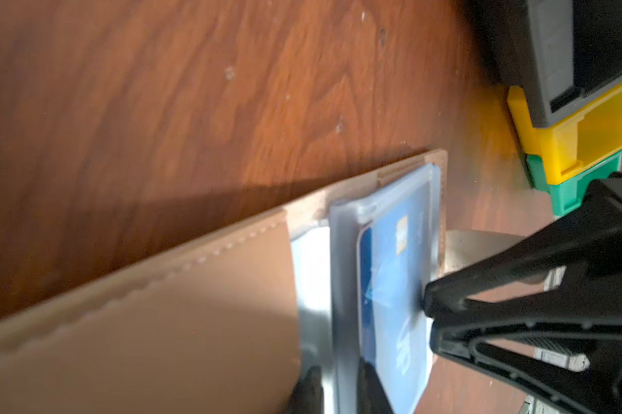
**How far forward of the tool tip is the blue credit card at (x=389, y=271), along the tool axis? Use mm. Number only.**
32

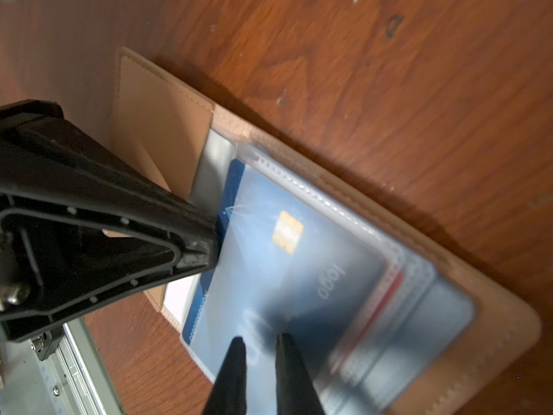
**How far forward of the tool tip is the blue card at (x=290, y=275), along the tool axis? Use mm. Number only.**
14

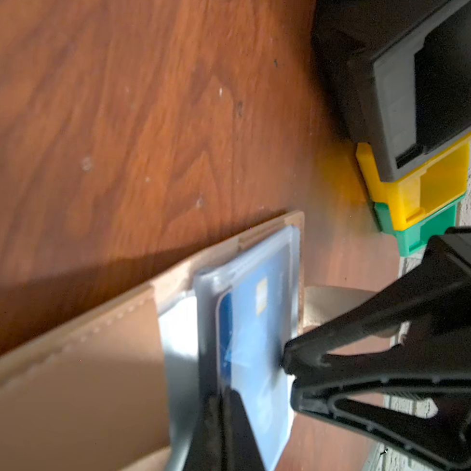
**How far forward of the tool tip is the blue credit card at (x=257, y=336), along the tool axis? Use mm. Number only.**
28

